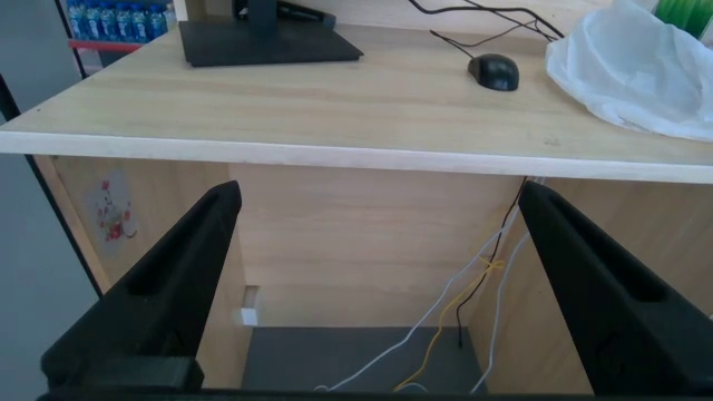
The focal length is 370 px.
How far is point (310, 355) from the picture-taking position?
115.2 cm

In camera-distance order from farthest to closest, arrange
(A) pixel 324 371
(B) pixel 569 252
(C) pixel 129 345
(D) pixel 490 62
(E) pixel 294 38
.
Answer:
(A) pixel 324 371
(E) pixel 294 38
(D) pixel 490 62
(B) pixel 569 252
(C) pixel 129 345

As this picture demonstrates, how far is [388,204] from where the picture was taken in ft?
3.02

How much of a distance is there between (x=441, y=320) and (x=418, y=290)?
0.17 meters

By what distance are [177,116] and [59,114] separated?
0.312 ft

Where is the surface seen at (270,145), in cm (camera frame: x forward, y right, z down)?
(28.3, -6.6, -5.2)

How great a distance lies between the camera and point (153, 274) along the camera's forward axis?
0.290ft

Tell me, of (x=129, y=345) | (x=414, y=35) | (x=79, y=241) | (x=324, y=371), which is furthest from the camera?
(x=324, y=371)

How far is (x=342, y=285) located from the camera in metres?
1.12

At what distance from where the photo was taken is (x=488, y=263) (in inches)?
41.64

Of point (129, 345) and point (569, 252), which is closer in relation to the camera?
point (129, 345)

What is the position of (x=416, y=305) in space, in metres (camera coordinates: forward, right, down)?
(1.201, 0.203, 0.312)

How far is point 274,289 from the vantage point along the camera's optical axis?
1122 millimetres

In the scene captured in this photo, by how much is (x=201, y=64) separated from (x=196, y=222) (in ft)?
1.26

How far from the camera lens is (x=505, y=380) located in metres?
1.03

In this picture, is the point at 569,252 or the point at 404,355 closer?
the point at 569,252

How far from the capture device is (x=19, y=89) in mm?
1643

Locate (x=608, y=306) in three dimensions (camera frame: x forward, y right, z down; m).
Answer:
(0.085, 0.060, 0.023)

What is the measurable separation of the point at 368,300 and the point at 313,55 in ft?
2.84

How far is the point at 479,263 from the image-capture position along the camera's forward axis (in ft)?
3.48

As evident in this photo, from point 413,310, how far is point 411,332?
0.240 feet

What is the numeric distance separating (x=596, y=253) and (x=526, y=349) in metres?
0.97

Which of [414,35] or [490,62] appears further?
[414,35]
